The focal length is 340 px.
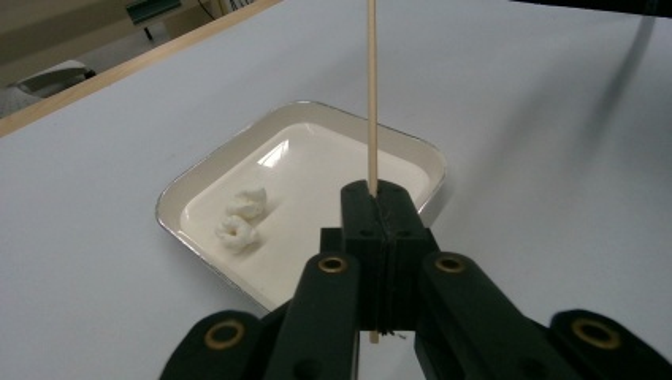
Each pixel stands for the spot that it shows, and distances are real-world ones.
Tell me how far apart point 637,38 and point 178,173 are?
451 millimetres

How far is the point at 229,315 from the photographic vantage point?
6.2 centimetres

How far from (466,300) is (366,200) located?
4.5 cm

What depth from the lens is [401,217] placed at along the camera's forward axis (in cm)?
8.9

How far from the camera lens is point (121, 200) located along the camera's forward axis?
0.823 feet

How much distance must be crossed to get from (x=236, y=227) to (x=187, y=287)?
0.04 meters

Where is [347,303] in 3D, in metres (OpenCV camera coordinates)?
(0.002, 0.020, 0.061)

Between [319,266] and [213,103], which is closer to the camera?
[319,266]

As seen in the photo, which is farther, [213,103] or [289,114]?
[213,103]

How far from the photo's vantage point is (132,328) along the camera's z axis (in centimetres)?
18.2

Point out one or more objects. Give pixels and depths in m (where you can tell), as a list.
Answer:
- tray (183, 190): 0.235 m
- skewer (370, 95)

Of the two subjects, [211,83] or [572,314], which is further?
[211,83]

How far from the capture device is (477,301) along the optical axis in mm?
61

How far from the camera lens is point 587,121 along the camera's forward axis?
26.2 centimetres

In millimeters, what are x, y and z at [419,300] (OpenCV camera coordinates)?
(19, 25, 77)

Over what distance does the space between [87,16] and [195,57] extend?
1.27 meters

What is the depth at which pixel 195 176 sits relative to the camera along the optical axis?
241 mm

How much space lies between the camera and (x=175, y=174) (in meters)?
0.26
